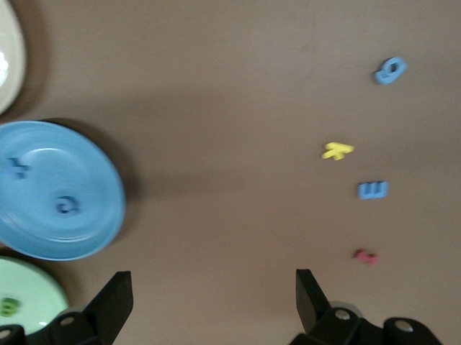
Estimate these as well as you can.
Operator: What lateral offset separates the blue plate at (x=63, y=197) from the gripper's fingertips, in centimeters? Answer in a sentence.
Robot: Taken left-right from the claw, the blue plate at (x=63, y=197) is located 22.3 centimeters left.
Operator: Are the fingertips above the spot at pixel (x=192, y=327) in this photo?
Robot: Yes.
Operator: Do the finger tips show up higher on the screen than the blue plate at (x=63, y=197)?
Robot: No.
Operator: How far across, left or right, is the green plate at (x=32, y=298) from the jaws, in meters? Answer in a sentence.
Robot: The TCP must translate sideways to align with the green plate at (x=32, y=298), by 0.300 meters left.
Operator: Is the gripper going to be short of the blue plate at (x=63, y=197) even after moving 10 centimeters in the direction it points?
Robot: Yes
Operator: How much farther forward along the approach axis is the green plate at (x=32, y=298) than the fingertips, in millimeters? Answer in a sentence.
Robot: Along where the gripper points, the separation between its tips and the green plate at (x=32, y=298) is 256 millimeters.
